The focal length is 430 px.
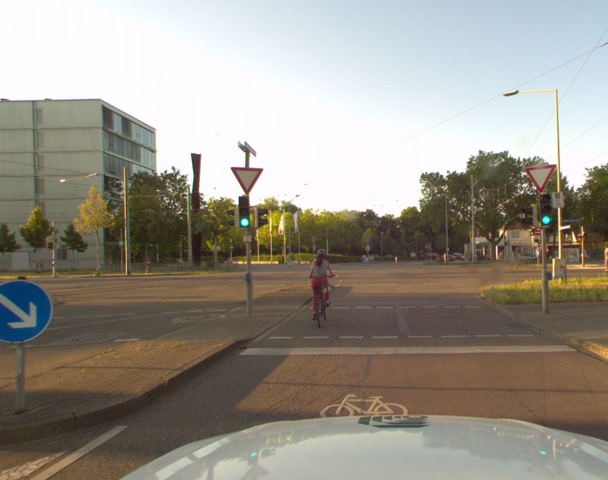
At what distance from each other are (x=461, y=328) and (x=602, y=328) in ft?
9.30

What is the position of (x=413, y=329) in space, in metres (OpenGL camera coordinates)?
(2.39, -1.91, -8.88)

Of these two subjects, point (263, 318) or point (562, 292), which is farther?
point (562, 292)

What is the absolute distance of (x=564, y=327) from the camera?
805cm

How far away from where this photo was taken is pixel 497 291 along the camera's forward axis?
1492cm

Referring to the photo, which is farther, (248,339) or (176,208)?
(176,208)

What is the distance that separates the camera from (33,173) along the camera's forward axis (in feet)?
249

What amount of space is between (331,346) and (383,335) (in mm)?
1355

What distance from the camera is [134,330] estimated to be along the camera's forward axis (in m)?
10.6

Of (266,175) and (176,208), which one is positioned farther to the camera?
(176,208)

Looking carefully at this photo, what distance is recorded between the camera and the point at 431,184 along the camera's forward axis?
2526 inches

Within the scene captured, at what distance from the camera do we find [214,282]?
26283 millimetres

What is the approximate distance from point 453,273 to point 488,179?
35.6 metres

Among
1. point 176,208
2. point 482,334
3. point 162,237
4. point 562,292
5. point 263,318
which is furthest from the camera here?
point 176,208

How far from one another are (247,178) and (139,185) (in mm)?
70598

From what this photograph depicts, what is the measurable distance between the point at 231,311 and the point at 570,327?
895 centimetres

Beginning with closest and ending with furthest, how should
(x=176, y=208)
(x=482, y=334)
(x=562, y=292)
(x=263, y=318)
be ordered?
1. (x=482, y=334)
2. (x=263, y=318)
3. (x=562, y=292)
4. (x=176, y=208)

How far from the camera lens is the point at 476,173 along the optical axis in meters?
57.3

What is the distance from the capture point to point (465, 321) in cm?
958

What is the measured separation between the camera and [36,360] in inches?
317

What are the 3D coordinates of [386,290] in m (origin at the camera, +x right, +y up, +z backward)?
(3.64, -2.19, -18.06)

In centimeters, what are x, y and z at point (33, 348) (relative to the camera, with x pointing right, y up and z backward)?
(-509, -211, -940)

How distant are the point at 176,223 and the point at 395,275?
5242cm
